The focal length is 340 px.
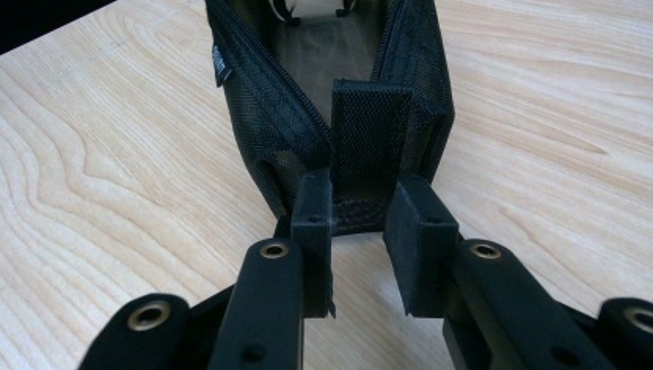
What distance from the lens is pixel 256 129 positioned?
95 mm

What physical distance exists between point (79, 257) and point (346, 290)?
0.124m

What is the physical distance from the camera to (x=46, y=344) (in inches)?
5.27

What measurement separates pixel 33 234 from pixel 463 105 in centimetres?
23.3

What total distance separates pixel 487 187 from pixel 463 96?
6.5cm

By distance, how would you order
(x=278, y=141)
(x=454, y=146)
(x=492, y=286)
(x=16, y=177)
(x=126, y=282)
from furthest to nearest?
(x=16, y=177) → (x=454, y=146) → (x=126, y=282) → (x=278, y=141) → (x=492, y=286)

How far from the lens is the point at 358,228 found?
12.7cm

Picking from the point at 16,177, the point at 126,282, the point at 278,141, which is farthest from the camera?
the point at 16,177

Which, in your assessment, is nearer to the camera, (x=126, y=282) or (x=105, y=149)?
(x=126, y=282)

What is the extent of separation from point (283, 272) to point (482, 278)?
0.122ft

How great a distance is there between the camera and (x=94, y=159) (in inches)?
7.71

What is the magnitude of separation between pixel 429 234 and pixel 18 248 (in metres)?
0.194

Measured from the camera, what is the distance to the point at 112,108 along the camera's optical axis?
223 millimetres

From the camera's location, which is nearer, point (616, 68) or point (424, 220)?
point (424, 220)

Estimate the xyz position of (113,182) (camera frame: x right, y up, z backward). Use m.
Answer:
(-0.115, 0.001, -0.183)

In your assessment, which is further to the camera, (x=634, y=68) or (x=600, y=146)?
(x=634, y=68)

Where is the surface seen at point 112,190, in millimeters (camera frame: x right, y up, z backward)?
(-113, -3, -179)

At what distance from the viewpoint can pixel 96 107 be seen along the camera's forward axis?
0.226 m

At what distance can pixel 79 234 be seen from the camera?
0.164 metres

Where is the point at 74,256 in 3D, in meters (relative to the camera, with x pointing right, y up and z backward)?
(-0.117, -0.033, -0.157)

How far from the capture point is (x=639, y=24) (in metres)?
0.218

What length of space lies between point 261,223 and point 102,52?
0.226 metres

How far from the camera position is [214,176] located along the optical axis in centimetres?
17.8
